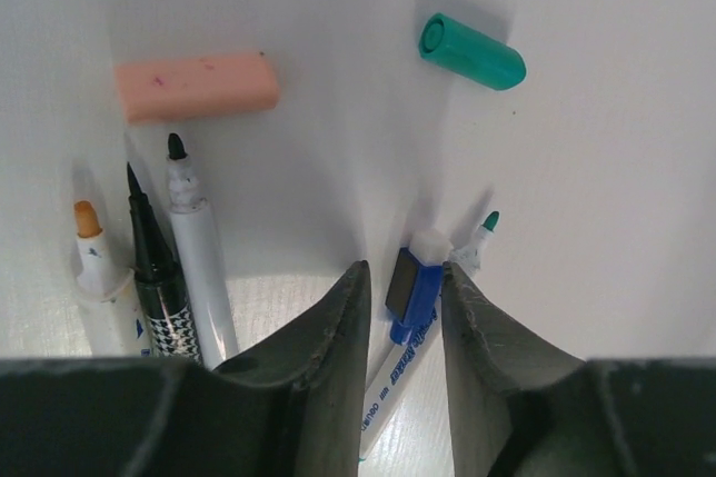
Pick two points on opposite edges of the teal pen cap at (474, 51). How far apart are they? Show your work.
Real size ≈ 1.2 cm
Endpoints: (463, 75), (483, 34)
Size in the image = √((483 - 463)² + (75 - 34)²) = 46 px
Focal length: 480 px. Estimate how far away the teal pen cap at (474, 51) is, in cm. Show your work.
Distance = focal length × real size / size in the image = 480 × 1.2 / 46 = 12.5 cm
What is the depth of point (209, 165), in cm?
11.1
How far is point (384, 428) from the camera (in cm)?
18.3
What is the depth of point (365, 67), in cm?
12.1
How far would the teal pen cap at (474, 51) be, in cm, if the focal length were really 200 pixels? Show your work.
Distance = focal length × real size / size in the image = 200 × 1.2 / 46 = 5.2 cm
